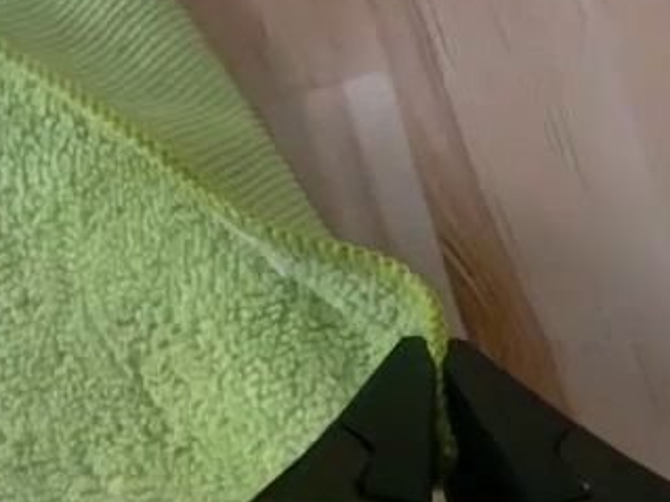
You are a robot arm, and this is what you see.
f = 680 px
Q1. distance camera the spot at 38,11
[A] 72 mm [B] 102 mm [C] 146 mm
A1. [C]

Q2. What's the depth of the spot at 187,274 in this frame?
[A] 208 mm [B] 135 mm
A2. [B]

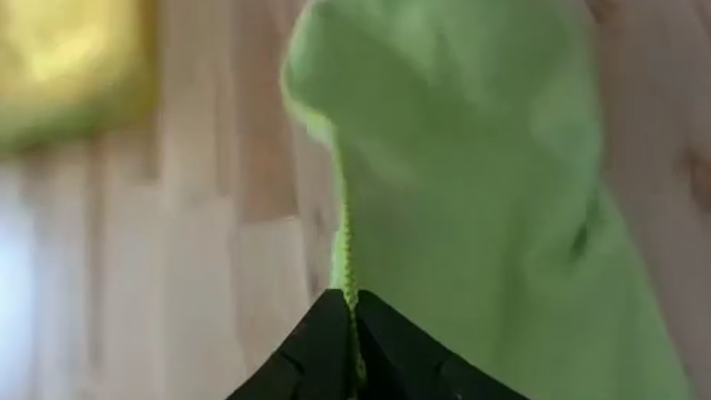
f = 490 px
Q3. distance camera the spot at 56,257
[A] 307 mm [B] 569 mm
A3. [A]

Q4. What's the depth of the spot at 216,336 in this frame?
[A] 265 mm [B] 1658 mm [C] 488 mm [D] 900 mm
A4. [A]

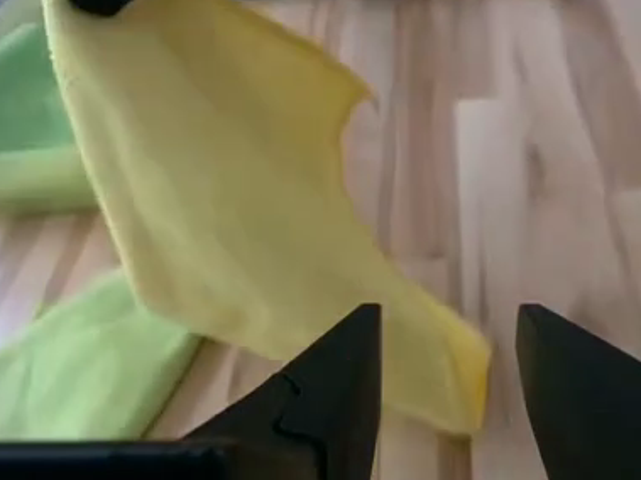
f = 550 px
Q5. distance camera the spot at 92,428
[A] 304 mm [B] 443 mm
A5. [A]

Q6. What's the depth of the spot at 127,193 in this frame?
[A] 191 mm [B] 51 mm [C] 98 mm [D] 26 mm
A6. [A]

